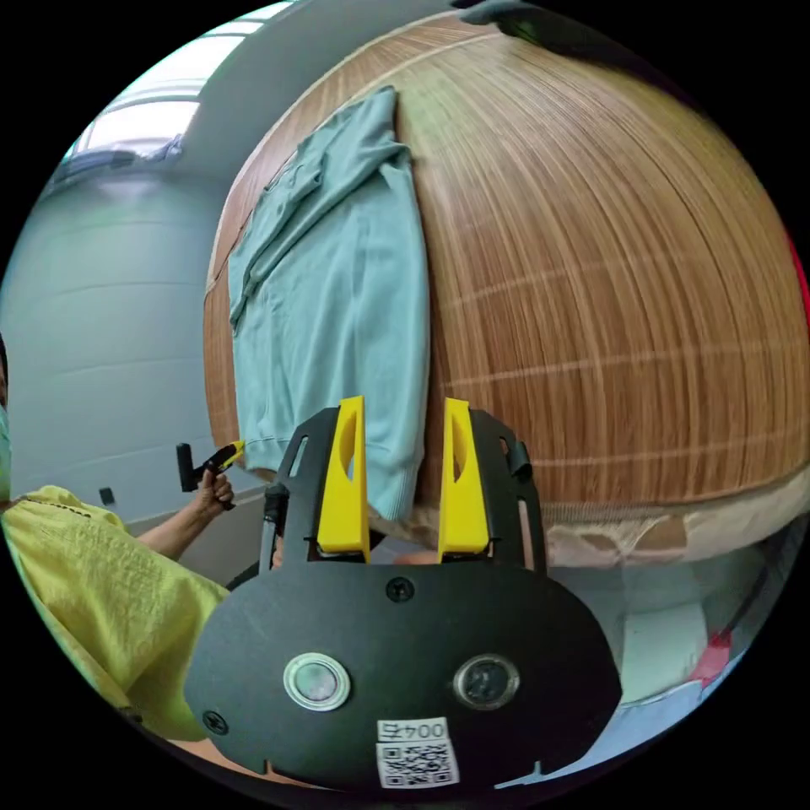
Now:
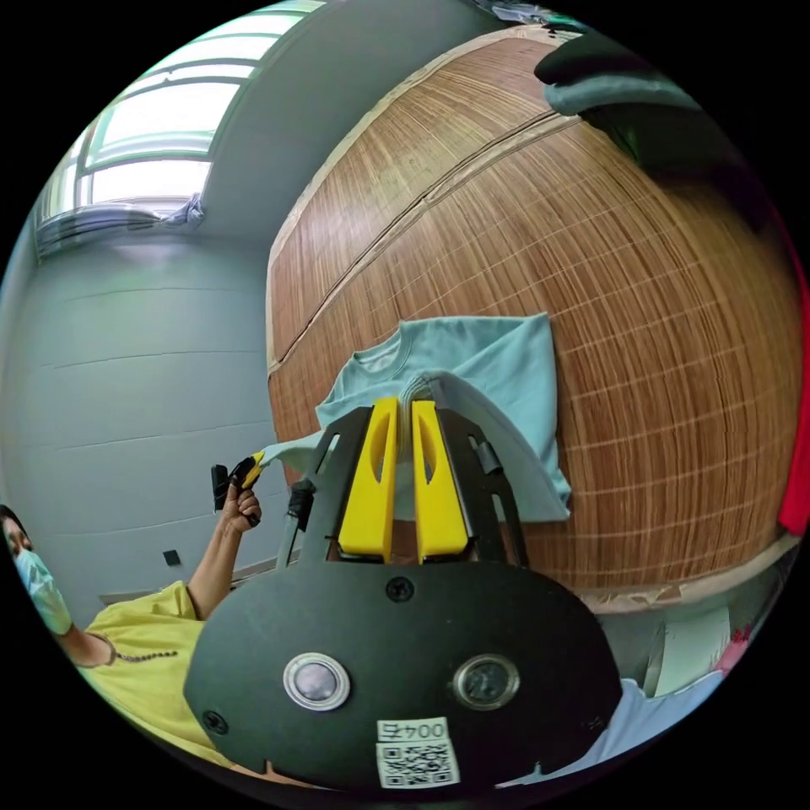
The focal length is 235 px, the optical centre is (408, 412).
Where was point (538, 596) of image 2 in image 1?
on the gripper
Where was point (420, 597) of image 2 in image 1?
on the gripper
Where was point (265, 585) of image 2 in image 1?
on the gripper
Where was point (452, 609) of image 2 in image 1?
on the gripper
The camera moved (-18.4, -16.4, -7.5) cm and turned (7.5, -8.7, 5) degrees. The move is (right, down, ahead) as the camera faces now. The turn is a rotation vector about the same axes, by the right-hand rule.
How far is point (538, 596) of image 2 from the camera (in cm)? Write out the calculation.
Same point in image 1: it moves with the camera, so can't triangulate
Depth by eye: about 4.1 cm
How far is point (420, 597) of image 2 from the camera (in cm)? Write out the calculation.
Same point in image 1: it moves with the camera, so can't triangulate
Depth by eye: about 4.3 cm
